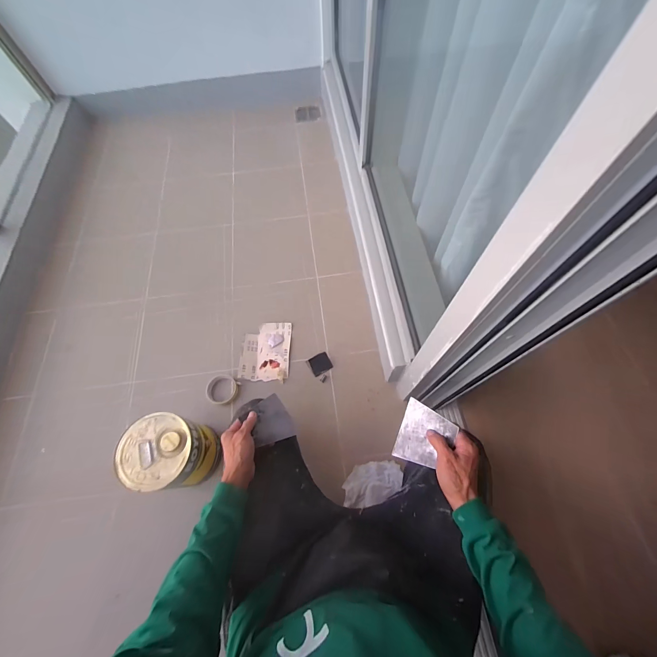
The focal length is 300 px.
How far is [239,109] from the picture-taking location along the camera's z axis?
53.72 inches

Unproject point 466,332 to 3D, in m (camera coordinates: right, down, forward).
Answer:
(0.197, 0.005, 0.430)

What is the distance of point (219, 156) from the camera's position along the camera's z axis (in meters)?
1.339

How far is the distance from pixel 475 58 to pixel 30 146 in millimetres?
1588

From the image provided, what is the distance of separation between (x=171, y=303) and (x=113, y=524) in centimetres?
68.9

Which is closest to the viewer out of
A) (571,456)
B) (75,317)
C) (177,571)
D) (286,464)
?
(177,571)

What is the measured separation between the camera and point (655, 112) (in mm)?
169

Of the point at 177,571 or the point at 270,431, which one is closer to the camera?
the point at 177,571

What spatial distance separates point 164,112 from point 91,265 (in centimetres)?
81.9

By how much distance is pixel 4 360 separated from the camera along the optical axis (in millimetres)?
894

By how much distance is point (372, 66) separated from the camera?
2.481 ft

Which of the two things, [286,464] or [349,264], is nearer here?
[286,464]

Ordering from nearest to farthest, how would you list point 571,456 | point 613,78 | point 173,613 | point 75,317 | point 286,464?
point 613,78
point 173,613
point 286,464
point 571,456
point 75,317

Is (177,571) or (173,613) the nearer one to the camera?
(173,613)

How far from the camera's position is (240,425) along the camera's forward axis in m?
0.582

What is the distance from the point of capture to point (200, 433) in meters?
0.712

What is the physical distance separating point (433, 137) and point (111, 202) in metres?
1.211

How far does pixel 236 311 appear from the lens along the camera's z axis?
1.037 meters

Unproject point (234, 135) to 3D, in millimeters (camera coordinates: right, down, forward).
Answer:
(-427, -876, 1371)

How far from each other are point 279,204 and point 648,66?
1.174 metres

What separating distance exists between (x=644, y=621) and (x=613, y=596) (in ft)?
0.240

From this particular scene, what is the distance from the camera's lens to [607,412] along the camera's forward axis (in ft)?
2.601

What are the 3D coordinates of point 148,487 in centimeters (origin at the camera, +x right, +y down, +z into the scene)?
(-36.6, 32.4, 61.4)
